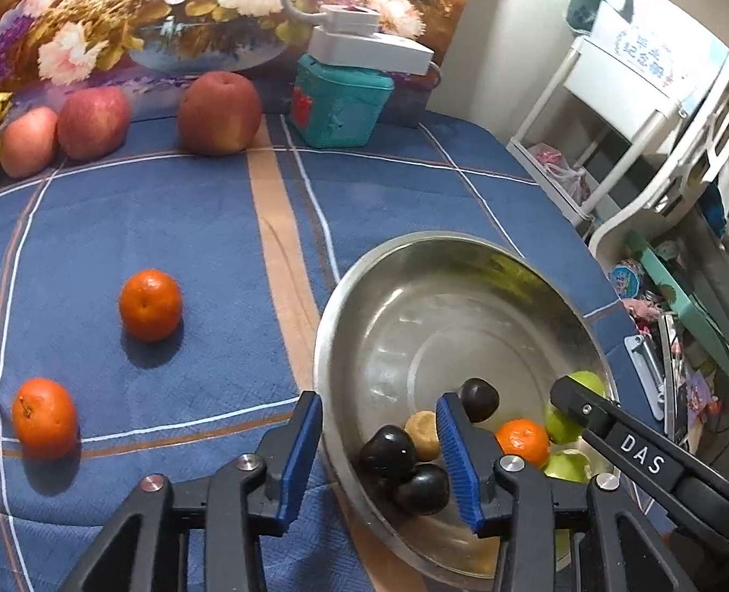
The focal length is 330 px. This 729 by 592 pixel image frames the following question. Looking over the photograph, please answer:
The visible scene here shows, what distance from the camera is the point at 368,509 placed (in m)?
0.11

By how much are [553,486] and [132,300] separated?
0.604 ft

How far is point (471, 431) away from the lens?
0.297 feet

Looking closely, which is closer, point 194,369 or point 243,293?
point 194,369

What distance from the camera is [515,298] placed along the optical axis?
250mm

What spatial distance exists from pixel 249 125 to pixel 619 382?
42.8 centimetres

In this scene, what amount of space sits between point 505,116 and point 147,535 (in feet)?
2.28

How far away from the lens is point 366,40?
0.23 m

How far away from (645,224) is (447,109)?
0.44 meters

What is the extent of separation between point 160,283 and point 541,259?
0.35 meters

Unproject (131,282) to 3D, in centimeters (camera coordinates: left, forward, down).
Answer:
(11.8, 13.8, -0.8)

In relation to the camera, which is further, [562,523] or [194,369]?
[194,369]

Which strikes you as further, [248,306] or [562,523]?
[248,306]

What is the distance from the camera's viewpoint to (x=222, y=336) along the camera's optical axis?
0.547 feet

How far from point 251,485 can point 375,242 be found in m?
0.20

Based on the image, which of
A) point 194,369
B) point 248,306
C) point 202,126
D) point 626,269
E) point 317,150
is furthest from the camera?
point 626,269

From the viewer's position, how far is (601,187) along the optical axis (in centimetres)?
41.2

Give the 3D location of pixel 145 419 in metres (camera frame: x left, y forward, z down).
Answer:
(0.109, 0.129, 0.059)

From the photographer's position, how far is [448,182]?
34.3cm

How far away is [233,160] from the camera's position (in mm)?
249

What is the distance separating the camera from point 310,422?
99 millimetres

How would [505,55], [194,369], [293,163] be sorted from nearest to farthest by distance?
[194,369] → [293,163] → [505,55]

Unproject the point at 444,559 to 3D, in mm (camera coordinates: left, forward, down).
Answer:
(-36, 112, 120)
